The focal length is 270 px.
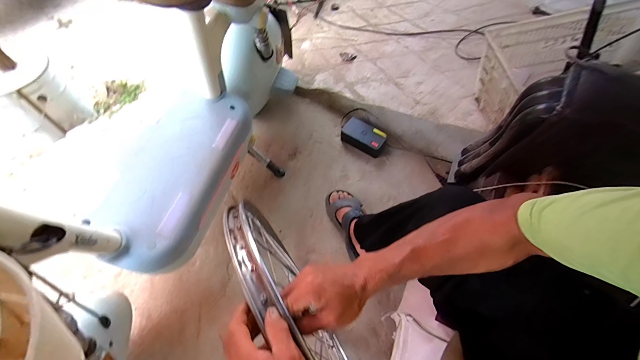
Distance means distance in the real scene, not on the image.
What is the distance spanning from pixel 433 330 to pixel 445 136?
0.654m

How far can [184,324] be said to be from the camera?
0.771 m

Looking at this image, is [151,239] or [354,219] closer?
[151,239]

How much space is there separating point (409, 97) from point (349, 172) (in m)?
0.357

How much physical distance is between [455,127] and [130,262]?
0.974m

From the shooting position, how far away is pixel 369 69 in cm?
113.8

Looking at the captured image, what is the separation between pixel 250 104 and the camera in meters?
0.898

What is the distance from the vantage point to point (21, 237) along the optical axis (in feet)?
1.171

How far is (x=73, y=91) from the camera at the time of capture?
1566 millimetres

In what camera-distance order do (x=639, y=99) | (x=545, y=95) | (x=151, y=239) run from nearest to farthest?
(x=639, y=99) < (x=545, y=95) < (x=151, y=239)

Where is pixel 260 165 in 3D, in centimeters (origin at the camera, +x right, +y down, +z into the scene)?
(-21.7, -5.2, 100.6)

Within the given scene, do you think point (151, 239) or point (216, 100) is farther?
point (216, 100)

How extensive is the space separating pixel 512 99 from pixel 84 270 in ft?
4.336

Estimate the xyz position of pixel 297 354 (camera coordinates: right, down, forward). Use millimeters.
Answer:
(-24, 184, 290)

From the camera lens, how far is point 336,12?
1.482 m

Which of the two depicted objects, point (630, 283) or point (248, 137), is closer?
point (630, 283)

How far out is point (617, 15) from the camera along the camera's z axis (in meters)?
0.785

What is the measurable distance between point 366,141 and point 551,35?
2.200 feet

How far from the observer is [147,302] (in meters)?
0.806

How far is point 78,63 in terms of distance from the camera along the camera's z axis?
1.545m

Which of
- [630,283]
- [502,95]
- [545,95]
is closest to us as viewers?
[630,283]

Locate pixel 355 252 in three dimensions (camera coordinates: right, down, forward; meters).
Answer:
(0.108, 0.220, 0.837)

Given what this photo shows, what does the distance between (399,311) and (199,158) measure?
0.596 metres
